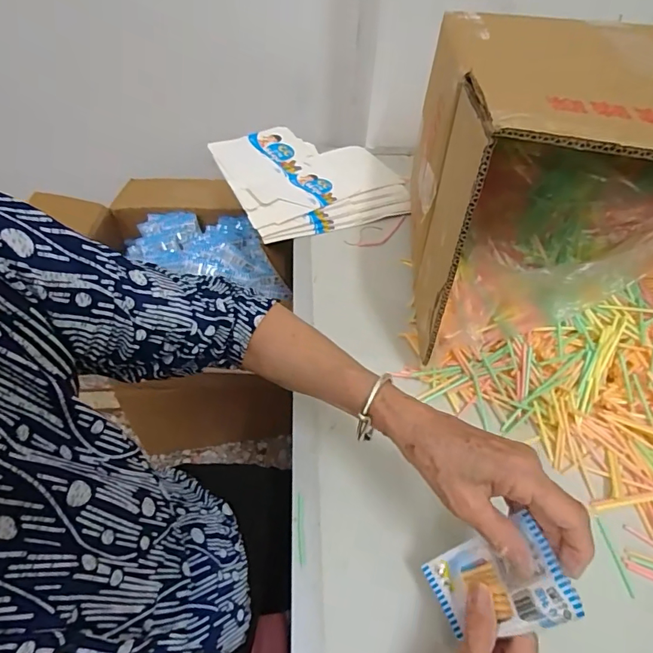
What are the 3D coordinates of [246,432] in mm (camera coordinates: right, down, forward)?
(-198, 263, 1126)

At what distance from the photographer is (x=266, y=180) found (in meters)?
0.739

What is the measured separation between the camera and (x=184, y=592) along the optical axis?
0.352 m

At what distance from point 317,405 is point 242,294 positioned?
154 millimetres

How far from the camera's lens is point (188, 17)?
0.936 meters

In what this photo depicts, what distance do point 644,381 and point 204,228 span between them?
30.41 inches

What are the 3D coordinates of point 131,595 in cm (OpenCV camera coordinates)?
(-12.4, 17.2, 29.0)

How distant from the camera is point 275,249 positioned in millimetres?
666

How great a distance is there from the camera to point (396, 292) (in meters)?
0.634

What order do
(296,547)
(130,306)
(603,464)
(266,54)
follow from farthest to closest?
(266,54) → (603,464) → (296,547) → (130,306)

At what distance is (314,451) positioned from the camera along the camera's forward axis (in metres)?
0.457

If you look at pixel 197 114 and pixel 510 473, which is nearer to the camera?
pixel 510 473

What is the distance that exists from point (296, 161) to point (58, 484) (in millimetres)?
661

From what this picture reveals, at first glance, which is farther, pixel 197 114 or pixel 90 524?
pixel 197 114

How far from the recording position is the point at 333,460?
1.485 feet

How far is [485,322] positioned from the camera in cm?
50.8

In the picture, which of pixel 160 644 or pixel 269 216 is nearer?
pixel 160 644

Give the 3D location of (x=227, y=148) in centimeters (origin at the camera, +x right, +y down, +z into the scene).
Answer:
(-17.1, -30.7, 78.4)

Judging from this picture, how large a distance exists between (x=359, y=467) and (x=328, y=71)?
3.091 feet

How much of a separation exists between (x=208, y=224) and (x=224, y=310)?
1.957 feet

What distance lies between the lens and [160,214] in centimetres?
89.7

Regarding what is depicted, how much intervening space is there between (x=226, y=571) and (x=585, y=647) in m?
0.309

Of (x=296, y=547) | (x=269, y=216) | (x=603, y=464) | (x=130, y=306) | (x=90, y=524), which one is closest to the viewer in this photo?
(x=90, y=524)
